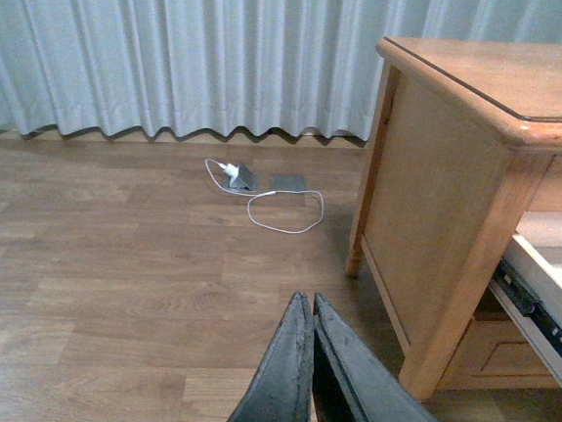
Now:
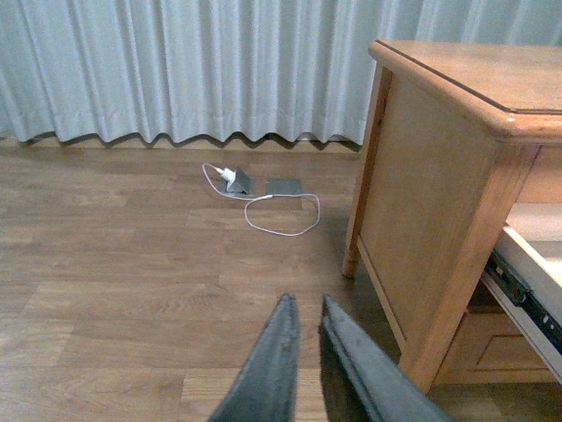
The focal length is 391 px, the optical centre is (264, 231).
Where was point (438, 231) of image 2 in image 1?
[445, 237]
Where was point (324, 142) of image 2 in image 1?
[328, 137]
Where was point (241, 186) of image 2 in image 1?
[244, 182]
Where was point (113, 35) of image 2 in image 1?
[116, 28]
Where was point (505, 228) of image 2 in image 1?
[515, 236]
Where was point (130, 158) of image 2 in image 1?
[132, 152]
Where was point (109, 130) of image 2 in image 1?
[112, 124]
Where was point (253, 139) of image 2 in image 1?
[256, 134]
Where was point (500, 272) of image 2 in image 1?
[509, 281]
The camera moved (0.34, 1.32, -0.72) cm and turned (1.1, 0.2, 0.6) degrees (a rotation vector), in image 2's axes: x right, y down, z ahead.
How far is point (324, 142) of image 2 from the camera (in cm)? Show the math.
Same point in image 1: (328, 137)
Lens distortion: small
Corrected for the turn = (328, 137) rotated by (-1.1, -0.2, -0.6) degrees = (325, 144)
Shift in y = 144 − 142 = 2 px, too small to triangulate
Depth by eye ≈ 164.9 cm
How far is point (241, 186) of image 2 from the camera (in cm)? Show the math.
Same point in image 1: (244, 182)
Lens distortion: small
Corrected for the turn = (244, 182) rotated by (-1.1, -0.2, -0.6) degrees = (242, 190)
Shift in y = 190 − 186 = 4 px, too small to triangulate
Depth by eye ≈ 130.0 cm
